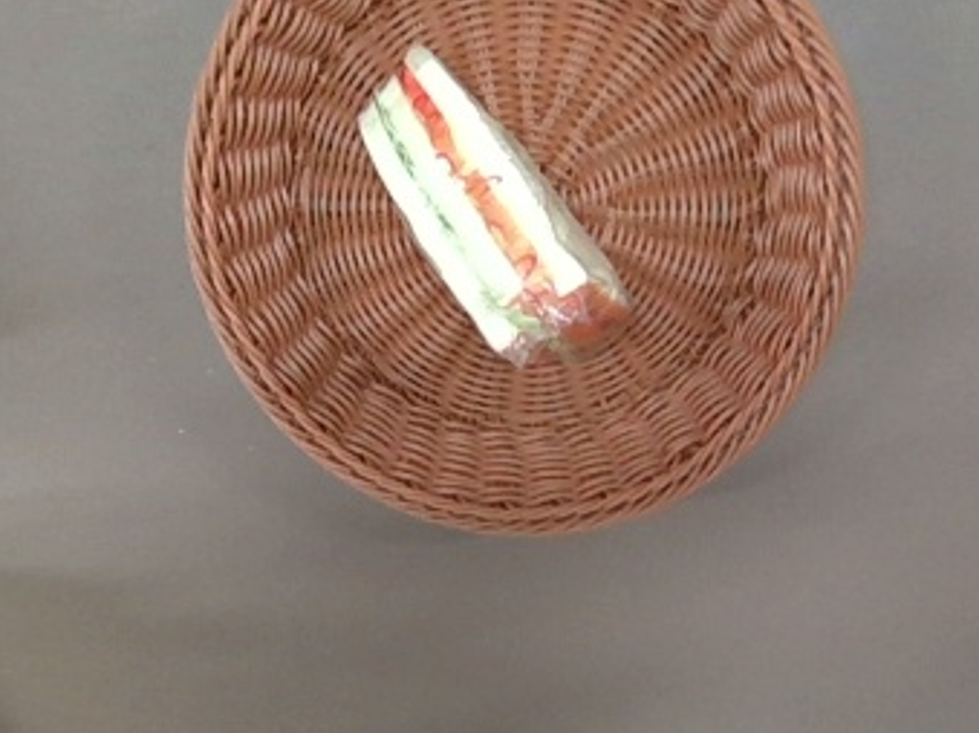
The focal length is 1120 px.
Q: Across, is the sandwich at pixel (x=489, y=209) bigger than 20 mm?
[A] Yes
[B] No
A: [A]
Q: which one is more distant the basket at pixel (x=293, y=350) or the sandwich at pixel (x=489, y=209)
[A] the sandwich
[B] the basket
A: [B]
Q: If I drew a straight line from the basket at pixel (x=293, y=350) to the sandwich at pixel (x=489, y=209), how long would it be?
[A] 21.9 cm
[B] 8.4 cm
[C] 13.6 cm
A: [C]
